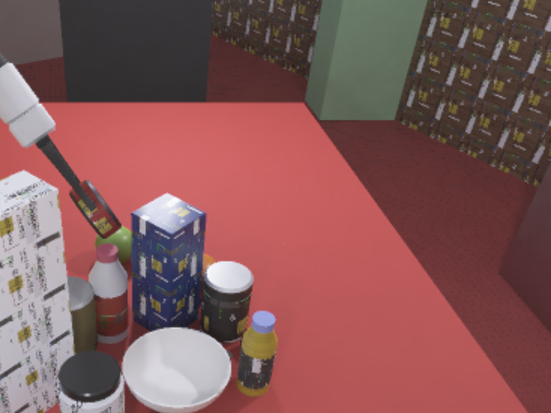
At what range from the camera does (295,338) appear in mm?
962

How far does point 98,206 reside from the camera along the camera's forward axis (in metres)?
0.842

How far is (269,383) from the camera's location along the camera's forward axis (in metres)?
0.857

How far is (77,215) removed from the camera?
116.9 centimetres

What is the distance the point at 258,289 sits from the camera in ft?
3.461

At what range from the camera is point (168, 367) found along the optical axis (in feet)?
2.837

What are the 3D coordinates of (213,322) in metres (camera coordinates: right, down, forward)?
(-0.093, 0.173, 0.906)

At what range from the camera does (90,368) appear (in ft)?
2.168

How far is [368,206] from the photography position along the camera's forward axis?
4.401 feet

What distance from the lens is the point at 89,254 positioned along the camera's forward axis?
107.2cm

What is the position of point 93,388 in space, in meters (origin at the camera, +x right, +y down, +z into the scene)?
(-0.198, 0.197, 0.638)
